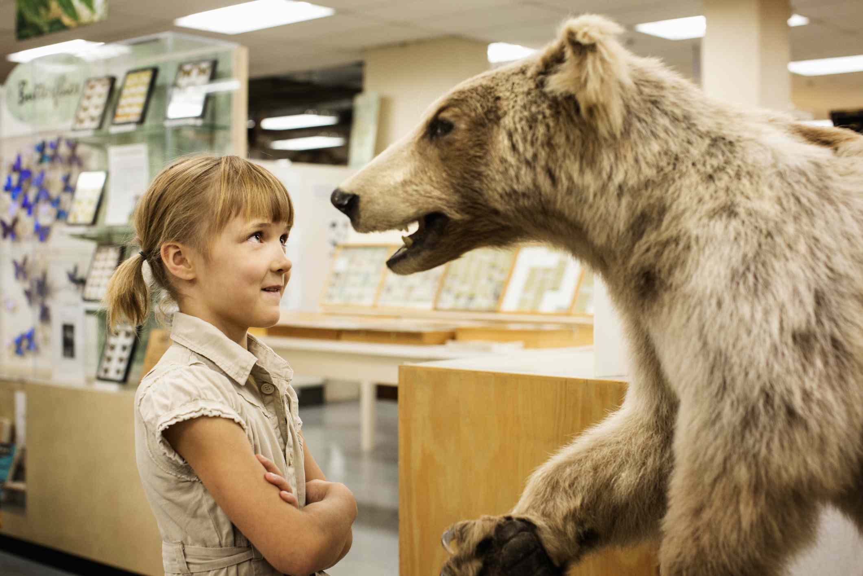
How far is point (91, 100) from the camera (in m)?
4.324
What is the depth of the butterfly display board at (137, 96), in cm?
417.6
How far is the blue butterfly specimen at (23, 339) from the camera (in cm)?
476.6
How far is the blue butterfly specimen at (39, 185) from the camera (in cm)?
460.2
